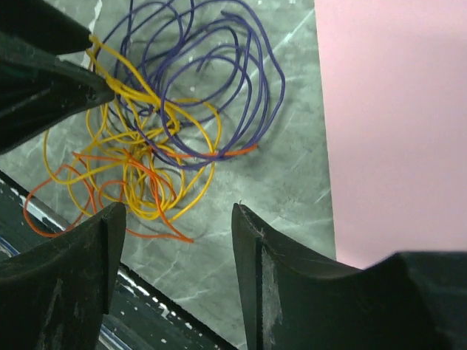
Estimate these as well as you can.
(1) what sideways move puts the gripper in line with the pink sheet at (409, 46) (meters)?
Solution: 0.11 m to the right
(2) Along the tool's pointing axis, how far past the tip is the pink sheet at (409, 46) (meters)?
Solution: around 0.06 m
